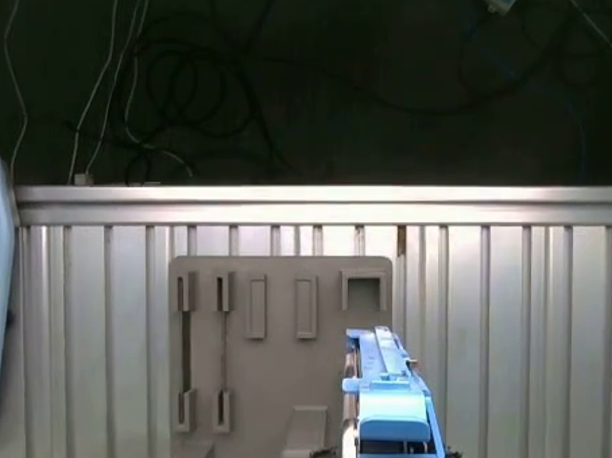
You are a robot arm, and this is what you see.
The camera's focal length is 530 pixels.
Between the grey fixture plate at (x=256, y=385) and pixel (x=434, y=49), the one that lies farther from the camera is pixel (x=434, y=49).
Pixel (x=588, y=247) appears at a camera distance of 0.49 meters.
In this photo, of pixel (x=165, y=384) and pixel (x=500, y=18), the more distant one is pixel (x=500, y=18).
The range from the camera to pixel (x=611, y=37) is 1.31 meters.
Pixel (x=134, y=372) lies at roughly 0.51 meters from the camera.
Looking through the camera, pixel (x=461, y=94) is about 1.33 meters away.
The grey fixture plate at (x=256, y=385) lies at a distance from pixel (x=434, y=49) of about 1.10 meters.
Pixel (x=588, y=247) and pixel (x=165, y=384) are 0.43 meters apart.
